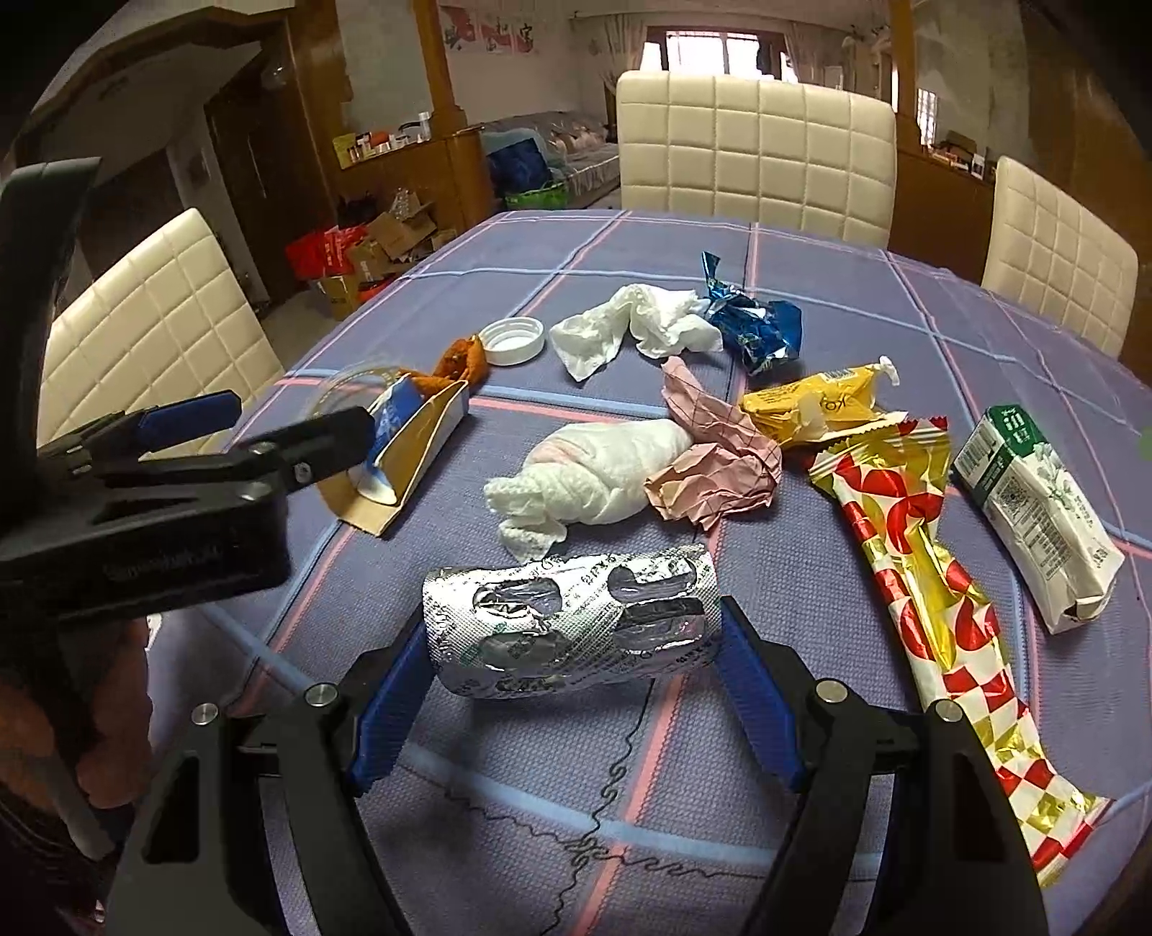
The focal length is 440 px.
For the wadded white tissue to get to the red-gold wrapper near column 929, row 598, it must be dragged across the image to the right.
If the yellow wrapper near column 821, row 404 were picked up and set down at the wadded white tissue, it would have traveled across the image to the left.
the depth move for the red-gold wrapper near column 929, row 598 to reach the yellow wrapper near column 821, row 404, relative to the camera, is farther
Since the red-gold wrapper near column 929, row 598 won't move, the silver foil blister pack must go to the right in the image to meet it.
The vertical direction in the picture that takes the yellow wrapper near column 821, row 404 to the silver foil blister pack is down.
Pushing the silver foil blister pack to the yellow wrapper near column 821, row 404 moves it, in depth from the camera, farther
